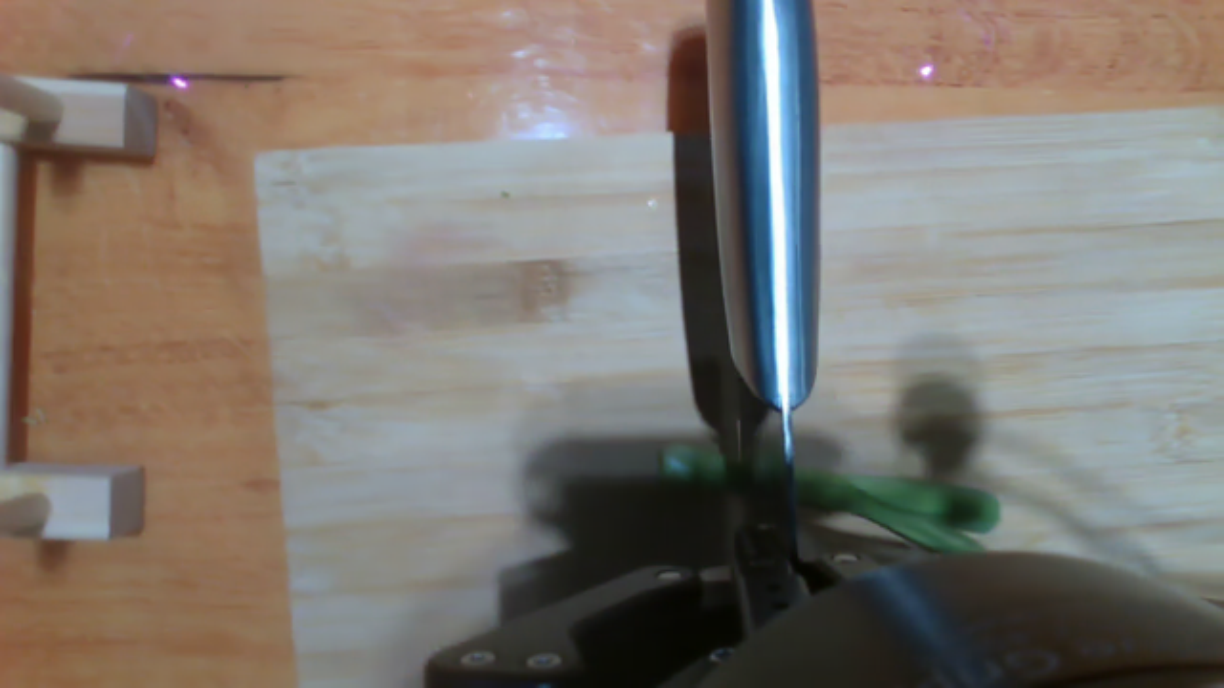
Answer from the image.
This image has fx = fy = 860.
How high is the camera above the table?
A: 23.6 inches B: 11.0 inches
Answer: B
